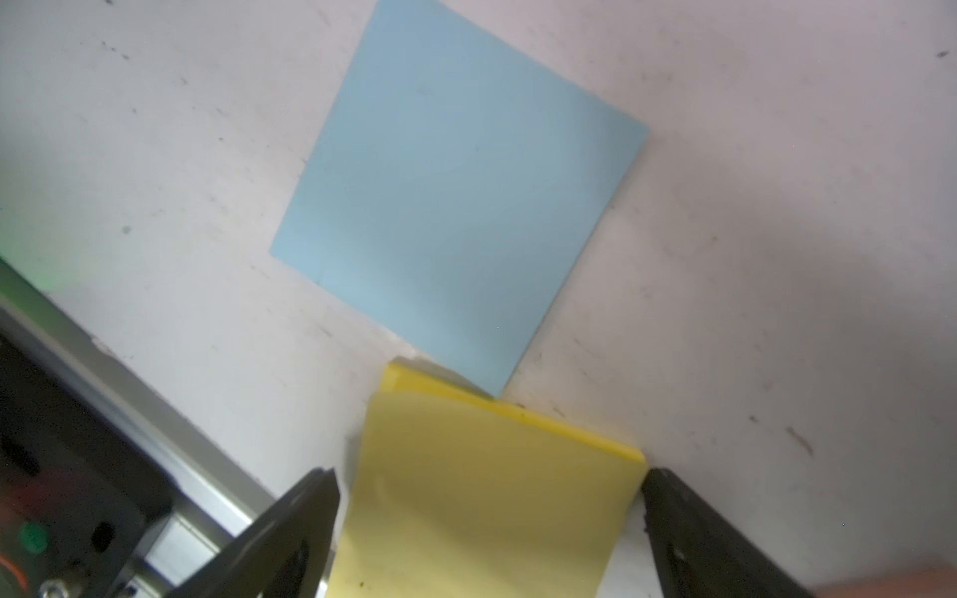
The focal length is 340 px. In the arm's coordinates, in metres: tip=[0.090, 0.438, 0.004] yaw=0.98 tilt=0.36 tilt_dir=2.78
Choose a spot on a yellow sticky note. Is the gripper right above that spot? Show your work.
Yellow sticky note: pixel (487, 517)
Going straight down, the gripper lands at: (482, 488)
Error right in the image ~ 0.002 m
Error up in the image ~ -0.003 m
Image right, in the arm's axes = (cos(yaw), sin(yaw)) = (cos(0.98), sin(0.98)) = (0.557, 0.830)
Image up, in the arm's axes = (-sin(yaw), cos(yaw)) = (-0.830, 0.557)
Move = error right * image right + error up * image up = 0.002 * (0.557, 0.830) + (-0.003) * (-0.830, 0.557) = (0.004, 0.000) m
New position = tip + move = (0.090, 0.438) + (0.004, 0.000) = (0.094, 0.438) m
Length of the move = sqrt(0.004**2 + 0.000**2) = 0.004 m
Lined up (within 0.02 m)? 0.004 < 0.02, so yes
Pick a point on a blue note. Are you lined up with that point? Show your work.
Blue note: pixel (455, 206)
Going straight down, the gripper lands at: (482, 488)
Error right in the image ~ -0.007 m
Error up in the image ~ 0.073 m
Image right, in the arm's axes = (cos(yaw), sin(yaw)) = (cos(0.98), sin(0.98)) = (0.557, 0.830)
Image up, in the arm's axes = (-sin(yaw), cos(yaw)) = (-0.830, 0.557)
Move = error right * image right + error up * image up = -0.007 * (0.557, 0.830) + 0.073 * (-0.830, 0.557) = (-0.064, 0.035) m
New position = tip + move = (0.090, 0.438) + (-0.064, 0.035) = (0.026, 0.473) m
Length of the move = sqrt((-0.064)**2 + 0.035**2) = 0.073 m
Lined up (within 0.02 m)? 0.073 >= 0.02, so no
